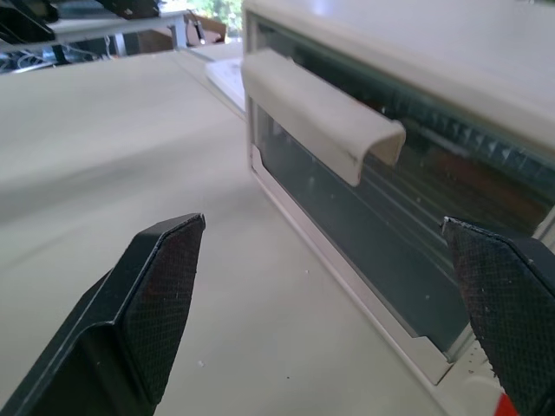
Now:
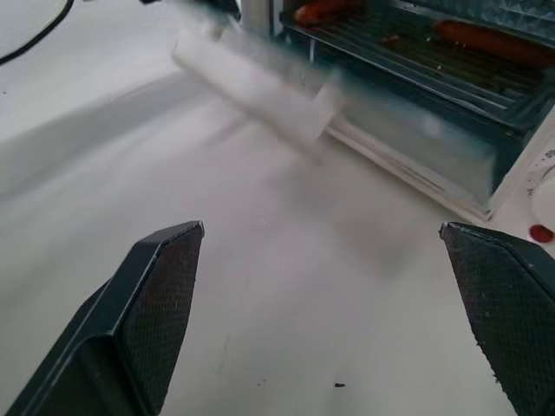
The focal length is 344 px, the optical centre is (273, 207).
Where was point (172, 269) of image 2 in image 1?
on the gripper
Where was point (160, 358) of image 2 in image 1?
on the gripper
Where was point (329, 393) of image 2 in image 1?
out of view
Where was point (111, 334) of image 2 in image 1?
on the gripper
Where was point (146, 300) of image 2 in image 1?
on the gripper
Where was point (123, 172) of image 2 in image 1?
[81, 286]
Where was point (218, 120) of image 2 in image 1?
hidden
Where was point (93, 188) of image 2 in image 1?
[44, 303]
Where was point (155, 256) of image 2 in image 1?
on the gripper
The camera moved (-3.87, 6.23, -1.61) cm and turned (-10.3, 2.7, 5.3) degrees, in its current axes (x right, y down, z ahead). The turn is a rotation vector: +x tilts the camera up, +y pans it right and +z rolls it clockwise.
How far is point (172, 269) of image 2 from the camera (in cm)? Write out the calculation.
Same point in image 1: it moves with the camera, so can't triangulate
Estimated depth: about 7.8 cm
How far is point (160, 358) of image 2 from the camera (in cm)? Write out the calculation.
Same point in image 1: it moves with the camera, so can't triangulate
Estimated depth: about 7.1 cm
